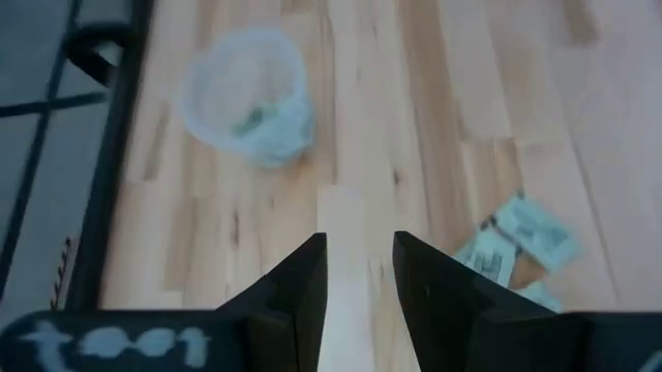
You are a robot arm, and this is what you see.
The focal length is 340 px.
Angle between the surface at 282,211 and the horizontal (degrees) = 0°
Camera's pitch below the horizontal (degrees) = 67°
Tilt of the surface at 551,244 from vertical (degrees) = 89°
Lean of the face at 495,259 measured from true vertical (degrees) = 87°
